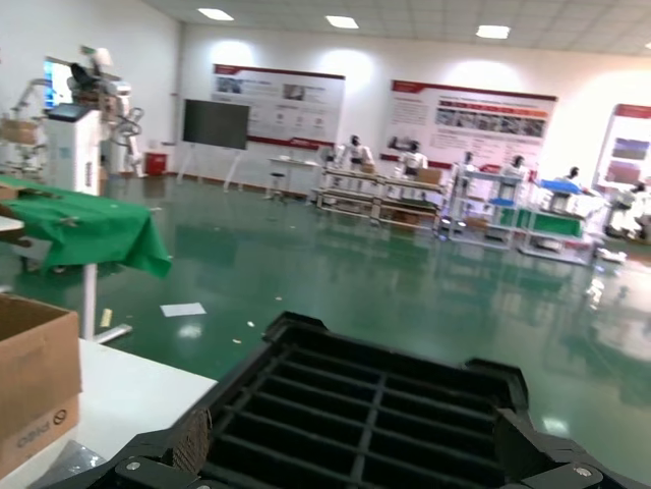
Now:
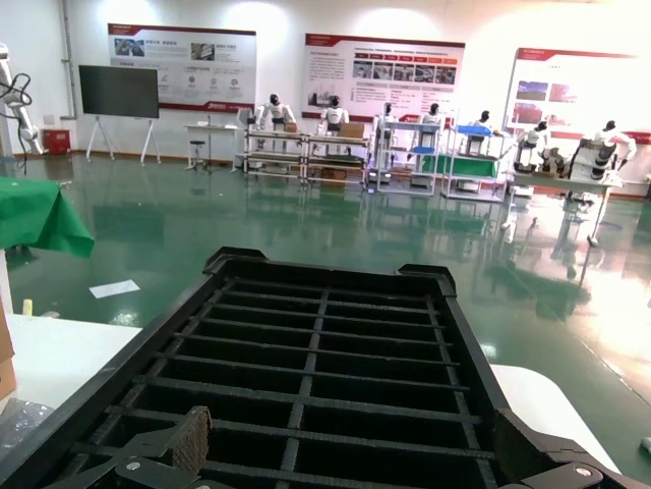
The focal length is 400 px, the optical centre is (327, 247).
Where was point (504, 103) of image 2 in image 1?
[596, 160]
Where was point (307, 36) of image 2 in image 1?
[394, 82]
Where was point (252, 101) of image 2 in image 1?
[334, 140]
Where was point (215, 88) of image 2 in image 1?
[300, 125]
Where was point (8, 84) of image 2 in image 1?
[124, 116]
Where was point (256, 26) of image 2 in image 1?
[346, 72]
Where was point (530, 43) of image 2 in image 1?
[632, 100]
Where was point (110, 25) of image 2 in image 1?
[216, 66]
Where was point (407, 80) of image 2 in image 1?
[491, 130]
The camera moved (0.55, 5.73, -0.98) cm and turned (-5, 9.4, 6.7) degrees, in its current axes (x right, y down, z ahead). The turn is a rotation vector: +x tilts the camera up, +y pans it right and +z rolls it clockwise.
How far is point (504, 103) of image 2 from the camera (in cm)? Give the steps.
Match in image 1: (596, 160)
Lens distortion: small
Without the rotation = (596, 160) rotated by (5, -9.4, -6.7) degrees = (502, 107)
Shift in y = 107 - 103 = 4 px, too small to triangulate
Depth by eye ~ 597.0 cm
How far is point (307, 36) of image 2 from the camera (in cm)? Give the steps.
Match in image 1: (394, 82)
Lens distortion: small
Without the rotation = (394, 82) rotated by (5, -9.4, -6.7) degrees = (307, 38)
Shift in y = 38 - 36 = 2 px, too small to triangulate
Depth by eye ~ 609.1 cm
